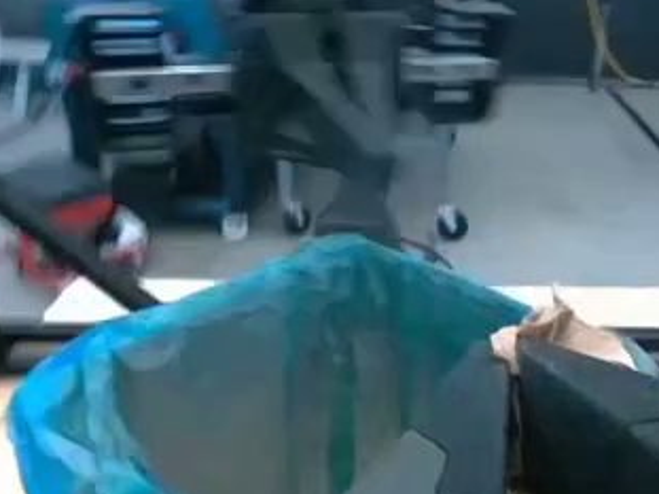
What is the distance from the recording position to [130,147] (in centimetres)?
29.7

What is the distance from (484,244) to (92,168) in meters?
1.43

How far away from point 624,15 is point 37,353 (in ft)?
14.88

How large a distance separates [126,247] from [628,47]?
3.60 meters

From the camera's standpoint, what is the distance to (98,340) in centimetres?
32.1

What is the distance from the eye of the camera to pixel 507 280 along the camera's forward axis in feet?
7.73

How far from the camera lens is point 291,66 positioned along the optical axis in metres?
0.26

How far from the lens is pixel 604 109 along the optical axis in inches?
165.67

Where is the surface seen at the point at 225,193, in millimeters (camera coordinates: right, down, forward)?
(-382, -202, 2703)

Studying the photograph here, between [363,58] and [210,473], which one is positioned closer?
[363,58]

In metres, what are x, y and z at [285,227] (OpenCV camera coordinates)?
(-0.161, -0.074, 2.732)

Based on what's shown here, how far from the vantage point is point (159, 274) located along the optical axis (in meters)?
2.46

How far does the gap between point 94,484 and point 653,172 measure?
135.85 inches

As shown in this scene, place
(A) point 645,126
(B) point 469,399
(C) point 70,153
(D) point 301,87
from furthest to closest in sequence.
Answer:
(A) point 645,126 > (C) point 70,153 > (D) point 301,87 > (B) point 469,399

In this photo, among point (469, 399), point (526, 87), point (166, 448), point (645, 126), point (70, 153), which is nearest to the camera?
point (469, 399)

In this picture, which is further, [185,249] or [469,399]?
[185,249]

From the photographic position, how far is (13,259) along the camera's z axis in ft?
7.98

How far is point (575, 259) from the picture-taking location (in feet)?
8.13

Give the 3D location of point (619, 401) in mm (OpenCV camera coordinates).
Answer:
(28, 15, 62)

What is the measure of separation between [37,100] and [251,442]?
2808mm

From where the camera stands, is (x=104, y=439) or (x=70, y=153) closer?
(x=104, y=439)

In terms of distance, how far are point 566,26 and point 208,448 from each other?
4.71 metres

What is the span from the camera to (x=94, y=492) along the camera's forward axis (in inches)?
9.96
